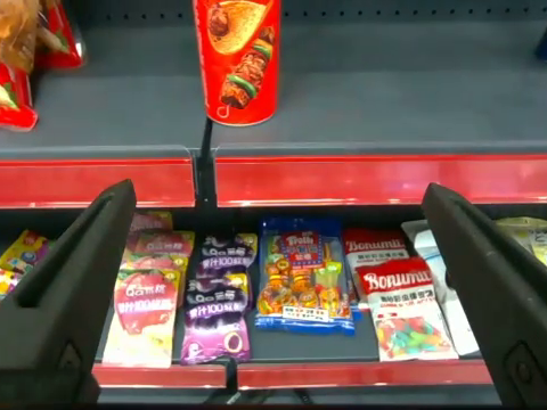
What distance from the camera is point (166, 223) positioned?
74.7 cm

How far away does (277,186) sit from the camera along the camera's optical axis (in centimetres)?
29.9

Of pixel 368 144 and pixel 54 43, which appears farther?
pixel 54 43

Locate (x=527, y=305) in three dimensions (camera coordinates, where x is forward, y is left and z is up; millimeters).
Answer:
(80, -53, -21)

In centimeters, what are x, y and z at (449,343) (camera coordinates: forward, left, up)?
(61.5, -28.6, -22.6)

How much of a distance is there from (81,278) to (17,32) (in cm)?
39.2

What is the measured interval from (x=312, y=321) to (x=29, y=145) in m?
0.47

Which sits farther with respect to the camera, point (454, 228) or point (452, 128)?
point (452, 128)

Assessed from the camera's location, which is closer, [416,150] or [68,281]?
[68,281]

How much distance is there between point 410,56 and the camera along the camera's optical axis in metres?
0.44

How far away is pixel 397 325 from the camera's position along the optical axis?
0.62m

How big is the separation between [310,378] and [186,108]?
1.535 feet

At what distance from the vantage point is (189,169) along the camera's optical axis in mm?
294

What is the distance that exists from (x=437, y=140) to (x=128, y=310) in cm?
54.0

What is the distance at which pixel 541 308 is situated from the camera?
0.08 m

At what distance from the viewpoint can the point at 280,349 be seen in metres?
0.60

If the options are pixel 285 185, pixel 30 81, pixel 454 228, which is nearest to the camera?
pixel 454 228

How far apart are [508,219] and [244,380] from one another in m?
0.63

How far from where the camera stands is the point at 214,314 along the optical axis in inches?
24.41

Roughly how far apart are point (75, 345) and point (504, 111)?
1.264 ft

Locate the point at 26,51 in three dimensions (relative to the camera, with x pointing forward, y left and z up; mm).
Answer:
(370, 254, 158)

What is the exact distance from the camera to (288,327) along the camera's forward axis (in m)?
0.61

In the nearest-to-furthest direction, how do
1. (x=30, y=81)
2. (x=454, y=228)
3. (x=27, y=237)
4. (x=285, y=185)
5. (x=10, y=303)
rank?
(x=10, y=303) < (x=454, y=228) < (x=285, y=185) < (x=30, y=81) < (x=27, y=237)
